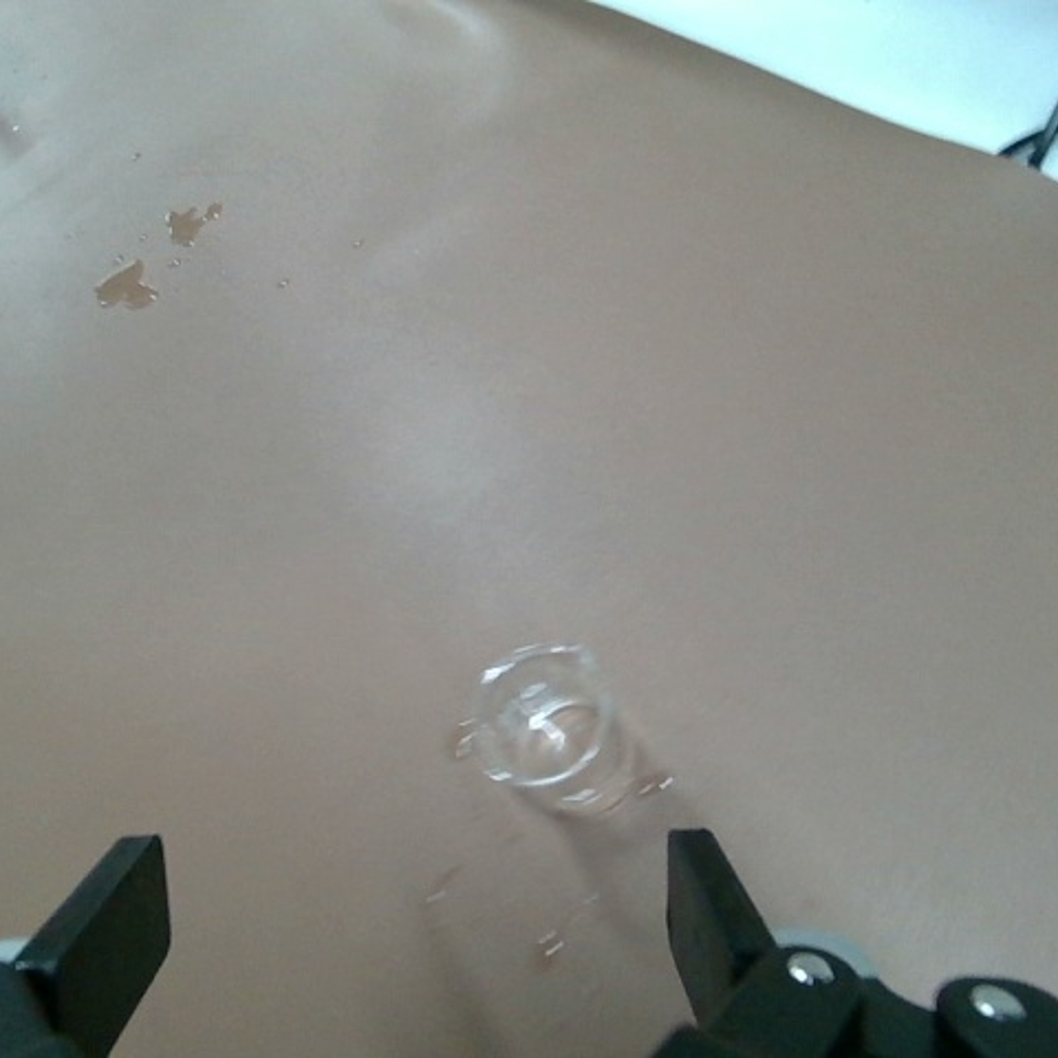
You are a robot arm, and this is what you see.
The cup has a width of 77mm.
